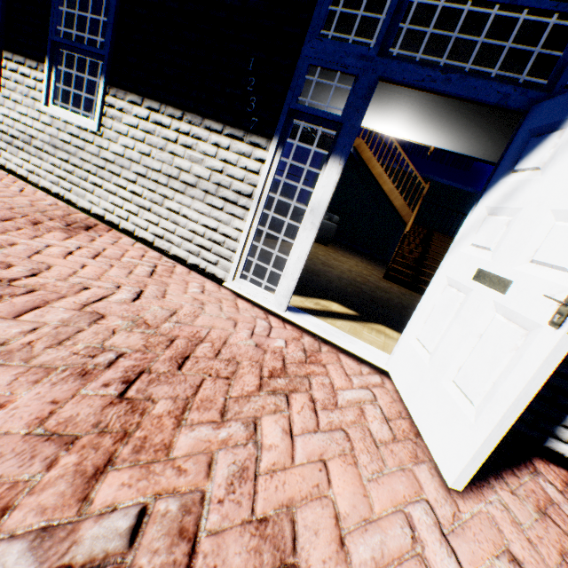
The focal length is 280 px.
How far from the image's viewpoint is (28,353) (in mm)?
1413

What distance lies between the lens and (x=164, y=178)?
3191 millimetres

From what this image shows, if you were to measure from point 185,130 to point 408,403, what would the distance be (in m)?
3.29

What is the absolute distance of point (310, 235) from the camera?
8.75 ft

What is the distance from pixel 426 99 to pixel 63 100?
5.32 meters

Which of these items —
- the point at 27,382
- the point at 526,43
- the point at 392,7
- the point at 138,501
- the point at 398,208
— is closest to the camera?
the point at 138,501

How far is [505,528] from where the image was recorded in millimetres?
1536

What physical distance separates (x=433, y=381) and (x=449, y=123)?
511 cm

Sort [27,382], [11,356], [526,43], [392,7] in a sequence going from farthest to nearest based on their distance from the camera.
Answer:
[526,43]
[392,7]
[11,356]
[27,382]

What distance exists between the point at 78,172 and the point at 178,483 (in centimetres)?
405

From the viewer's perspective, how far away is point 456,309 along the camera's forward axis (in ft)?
6.44

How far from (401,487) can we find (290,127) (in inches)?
112

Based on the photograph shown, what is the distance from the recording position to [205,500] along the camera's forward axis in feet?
3.62

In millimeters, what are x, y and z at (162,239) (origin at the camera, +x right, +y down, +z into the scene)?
(-1423, -526, 3336)

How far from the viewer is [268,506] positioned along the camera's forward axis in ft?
3.84

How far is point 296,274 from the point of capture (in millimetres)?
2777

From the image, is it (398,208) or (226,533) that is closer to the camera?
(226,533)

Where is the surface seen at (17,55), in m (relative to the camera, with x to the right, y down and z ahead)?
(-3.51, -3.01, 3.73)

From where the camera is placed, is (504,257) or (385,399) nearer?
(504,257)

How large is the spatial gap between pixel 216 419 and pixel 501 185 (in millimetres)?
2346

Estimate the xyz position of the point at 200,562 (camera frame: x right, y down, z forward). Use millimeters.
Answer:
(-273, 906, 925)

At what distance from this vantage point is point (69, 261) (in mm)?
2430

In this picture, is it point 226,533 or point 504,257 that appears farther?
point 504,257
